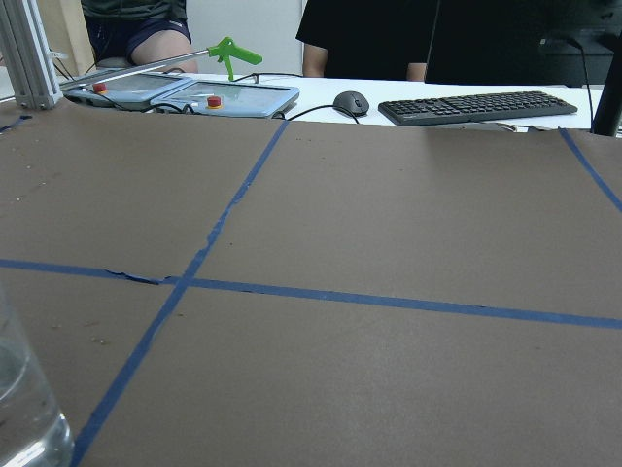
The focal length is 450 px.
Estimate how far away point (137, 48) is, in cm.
155.8
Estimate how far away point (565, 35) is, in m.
0.705
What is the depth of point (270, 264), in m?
0.382
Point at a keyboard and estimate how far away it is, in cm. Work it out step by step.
Location: (476, 108)
Endpoints: (385, 115), (565, 102)
Span in pixels = √((565 - 385)² + (115 - 102)²) = 180 px
Real span ≈ 43.6 cm
Distance = focal length · real span / span in pixels = 450 · 43.6 / 180 = 109.0 cm
